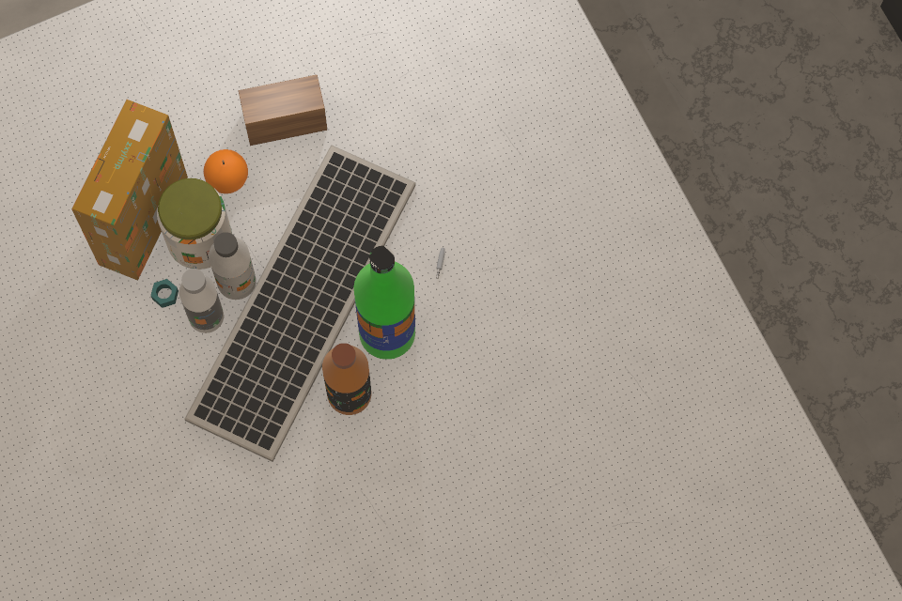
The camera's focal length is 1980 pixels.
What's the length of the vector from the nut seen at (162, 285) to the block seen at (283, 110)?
I get 29 centimetres.
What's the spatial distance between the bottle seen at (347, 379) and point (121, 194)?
I'd say 37 centimetres.
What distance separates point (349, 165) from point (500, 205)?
roughly 21 centimetres
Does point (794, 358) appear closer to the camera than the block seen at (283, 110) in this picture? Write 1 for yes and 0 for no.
0
